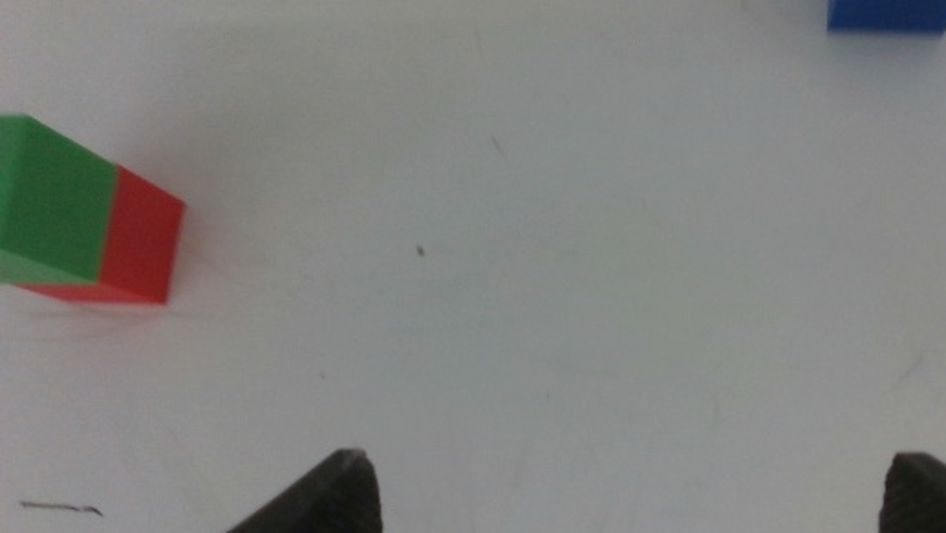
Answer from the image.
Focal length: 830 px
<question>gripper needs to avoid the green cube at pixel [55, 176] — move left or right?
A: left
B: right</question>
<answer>B</answer>
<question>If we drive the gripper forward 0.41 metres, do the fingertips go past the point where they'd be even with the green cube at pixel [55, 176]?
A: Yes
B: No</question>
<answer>A</answer>
